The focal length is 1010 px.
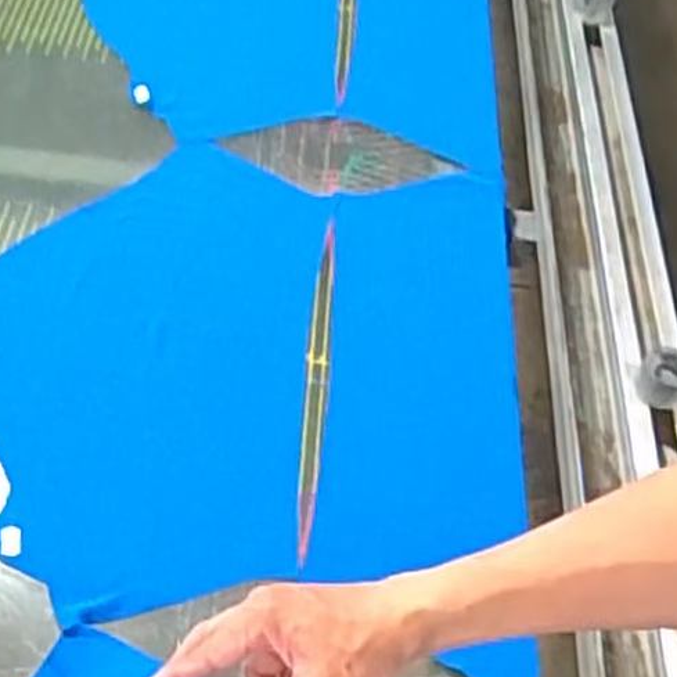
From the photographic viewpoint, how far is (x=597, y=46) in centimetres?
111.0

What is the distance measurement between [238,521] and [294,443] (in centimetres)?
9.0

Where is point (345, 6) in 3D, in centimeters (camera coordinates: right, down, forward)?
(0.5, -35.4, 110.2)

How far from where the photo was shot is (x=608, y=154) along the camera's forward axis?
98.2 cm

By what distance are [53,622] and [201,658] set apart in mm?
119

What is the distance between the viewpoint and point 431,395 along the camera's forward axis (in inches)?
33.83

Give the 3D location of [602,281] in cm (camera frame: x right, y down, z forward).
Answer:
(21.4, -4.6, 86.6)

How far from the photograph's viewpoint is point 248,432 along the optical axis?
773mm

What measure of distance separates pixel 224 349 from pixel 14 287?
0.596 ft

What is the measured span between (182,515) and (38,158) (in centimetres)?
43.0

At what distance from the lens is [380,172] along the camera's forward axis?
95.3 centimetres

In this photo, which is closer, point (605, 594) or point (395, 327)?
point (605, 594)

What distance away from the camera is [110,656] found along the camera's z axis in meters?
0.611

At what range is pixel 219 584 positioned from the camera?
670mm

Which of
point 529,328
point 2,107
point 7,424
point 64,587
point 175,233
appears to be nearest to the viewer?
point 64,587

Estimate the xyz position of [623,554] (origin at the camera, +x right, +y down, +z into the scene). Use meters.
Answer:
(0.135, 0.104, 0.501)

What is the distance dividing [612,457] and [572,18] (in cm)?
51.7

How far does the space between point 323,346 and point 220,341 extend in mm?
85

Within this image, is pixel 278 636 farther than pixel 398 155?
No

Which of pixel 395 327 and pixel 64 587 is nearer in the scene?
pixel 64 587

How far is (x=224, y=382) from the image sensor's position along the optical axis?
800mm

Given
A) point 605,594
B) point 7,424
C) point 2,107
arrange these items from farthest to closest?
point 2,107
point 7,424
point 605,594

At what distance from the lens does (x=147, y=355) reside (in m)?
0.792
